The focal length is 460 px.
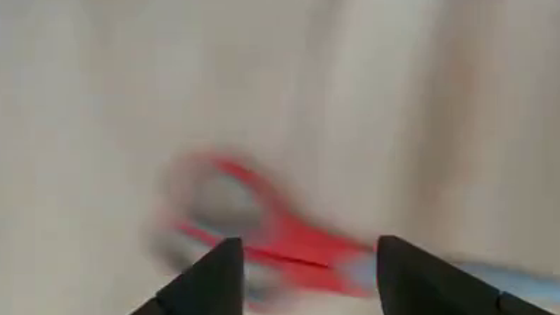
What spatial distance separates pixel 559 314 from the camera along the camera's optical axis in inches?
7.52

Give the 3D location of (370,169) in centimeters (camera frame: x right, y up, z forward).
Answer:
(4.0, -0.5, 20.4)

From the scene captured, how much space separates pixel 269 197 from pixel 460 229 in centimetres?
8.6

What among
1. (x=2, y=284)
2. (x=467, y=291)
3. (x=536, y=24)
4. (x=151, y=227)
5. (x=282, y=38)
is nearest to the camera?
(x=467, y=291)

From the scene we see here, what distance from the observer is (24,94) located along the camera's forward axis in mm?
250

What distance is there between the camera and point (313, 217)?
214 millimetres

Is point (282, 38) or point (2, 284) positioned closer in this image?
point (282, 38)

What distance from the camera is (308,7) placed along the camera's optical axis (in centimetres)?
20.3

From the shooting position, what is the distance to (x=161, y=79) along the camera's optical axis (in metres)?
0.226

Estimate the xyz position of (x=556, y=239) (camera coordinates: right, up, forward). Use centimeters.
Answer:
(11.3, -3.4, 18.8)

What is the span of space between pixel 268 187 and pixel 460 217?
0.087 m

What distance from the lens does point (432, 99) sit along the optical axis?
7.63 inches

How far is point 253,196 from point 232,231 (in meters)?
0.022

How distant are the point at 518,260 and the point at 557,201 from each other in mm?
29

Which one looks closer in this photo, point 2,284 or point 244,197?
point 244,197

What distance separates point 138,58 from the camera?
0.228 meters

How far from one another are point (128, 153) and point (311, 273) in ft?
0.369

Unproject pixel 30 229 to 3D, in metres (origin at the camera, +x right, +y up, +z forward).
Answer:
(-0.148, -0.043, 0.262)

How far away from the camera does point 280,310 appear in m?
0.225

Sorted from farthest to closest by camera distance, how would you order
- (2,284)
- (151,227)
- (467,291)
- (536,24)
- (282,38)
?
(2,284)
(151,227)
(282,38)
(536,24)
(467,291)

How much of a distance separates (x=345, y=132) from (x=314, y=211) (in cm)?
4.0

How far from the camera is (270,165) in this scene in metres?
0.217

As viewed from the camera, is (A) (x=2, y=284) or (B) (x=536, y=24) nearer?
(B) (x=536, y=24)
